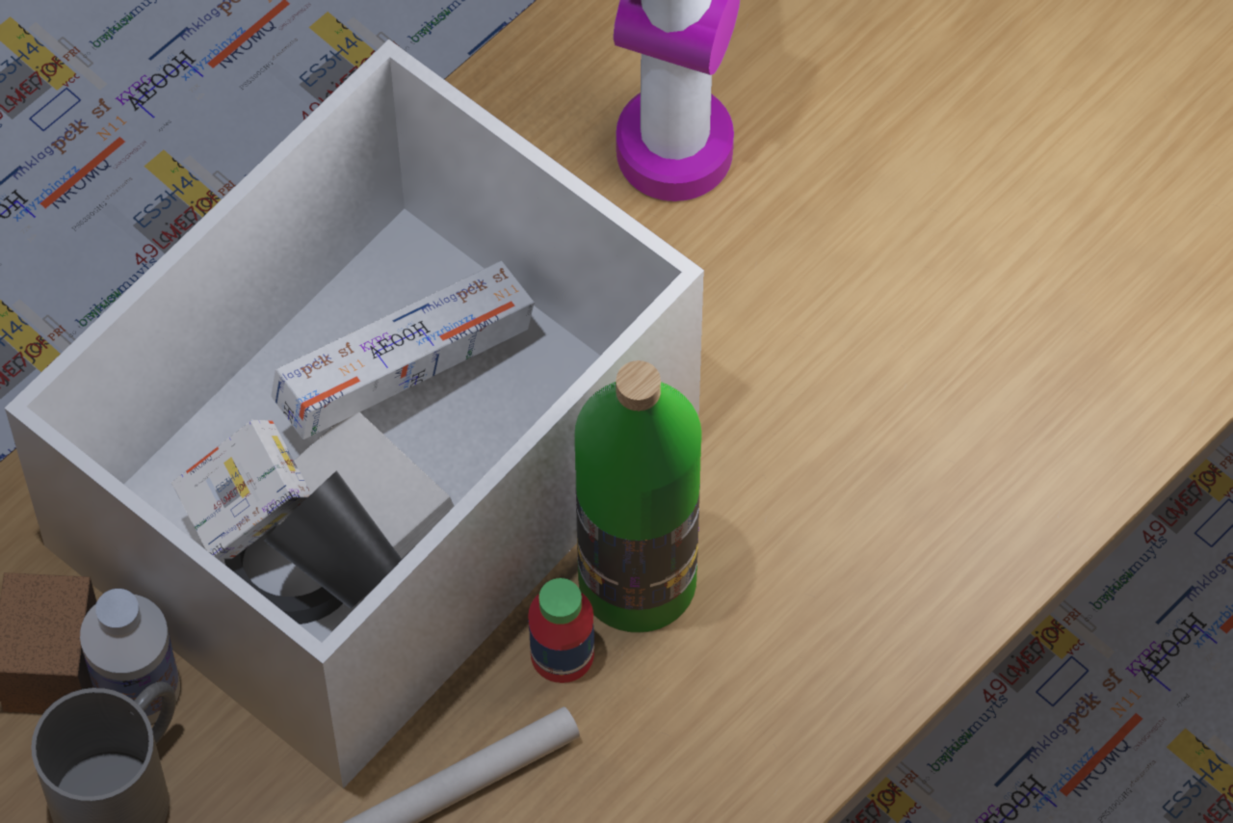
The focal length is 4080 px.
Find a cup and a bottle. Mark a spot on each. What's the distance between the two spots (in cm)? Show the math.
Cup: at (335, 542), depth ≈ 289.6 cm
Bottle: at (128, 647), depth ≈ 287.4 cm
Gap across the image ≈ 16.2 cm
Depth gap = 289.6 − 287.4 = 2.2 cm
Total distance = √(gap across the image² + depth gap²) = √(16.2² + 2.2²) = 16.3 cm
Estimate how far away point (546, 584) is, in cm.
291.3
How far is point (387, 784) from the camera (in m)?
2.95
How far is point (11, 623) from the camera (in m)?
2.93
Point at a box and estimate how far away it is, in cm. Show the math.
Pixel: (241, 489)
Edge pixels: (193, 525), (289, 452)
Size in pixels = √((289 − 193)² + (525 − 452)²) = 121 px
True size ≈ 9.0 cm
Distance = focal length × true size ÷ size in pixels = 4080 × 9.0 ÷ 121 = 303.5 cm
